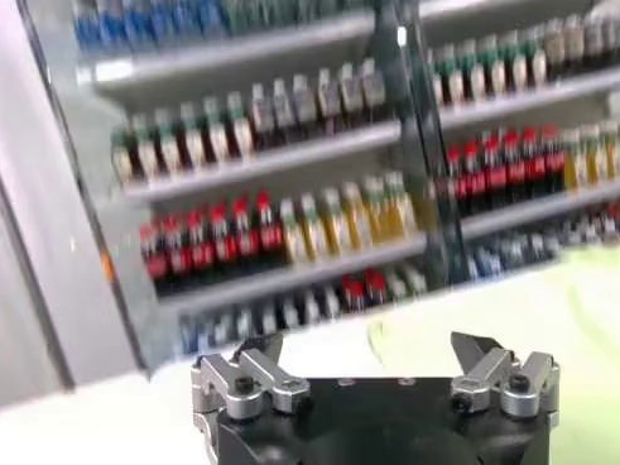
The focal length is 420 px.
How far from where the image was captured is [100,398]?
1.479 ft

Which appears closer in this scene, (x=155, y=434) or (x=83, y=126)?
(x=155, y=434)

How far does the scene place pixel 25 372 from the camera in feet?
4.47

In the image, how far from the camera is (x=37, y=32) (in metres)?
1.09

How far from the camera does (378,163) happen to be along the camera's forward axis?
49.93 inches

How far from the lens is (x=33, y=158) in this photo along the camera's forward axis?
1363 mm

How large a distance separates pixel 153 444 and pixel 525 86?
1.25 metres

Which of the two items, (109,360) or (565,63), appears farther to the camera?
(109,360)

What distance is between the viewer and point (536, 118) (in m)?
1.30

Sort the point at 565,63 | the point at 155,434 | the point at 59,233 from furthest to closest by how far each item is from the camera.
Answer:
the point at 59,233, the point at 565,63, the point at 155,434

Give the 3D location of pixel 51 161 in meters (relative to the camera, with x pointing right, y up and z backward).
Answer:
(-0.805, 0.222, -1.363)

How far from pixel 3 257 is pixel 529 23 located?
68.57 inches

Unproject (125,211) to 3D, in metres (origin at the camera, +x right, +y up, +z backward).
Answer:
(-0.544, 0.061, -1.280)

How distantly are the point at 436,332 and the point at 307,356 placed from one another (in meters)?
0.14

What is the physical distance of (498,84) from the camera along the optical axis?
44.54 inches

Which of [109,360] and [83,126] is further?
[109,360]

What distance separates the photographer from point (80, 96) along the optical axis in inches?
46.88

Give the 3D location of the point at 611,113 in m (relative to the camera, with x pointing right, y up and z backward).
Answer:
(1.021, 0.404, -1.328)

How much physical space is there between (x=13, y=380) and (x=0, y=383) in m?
0.03

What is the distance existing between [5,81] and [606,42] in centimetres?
177.9

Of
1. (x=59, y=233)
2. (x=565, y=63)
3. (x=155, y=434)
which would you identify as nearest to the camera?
(x=155, y=434)

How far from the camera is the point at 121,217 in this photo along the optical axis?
1.28 meters

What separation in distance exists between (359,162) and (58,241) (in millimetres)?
986
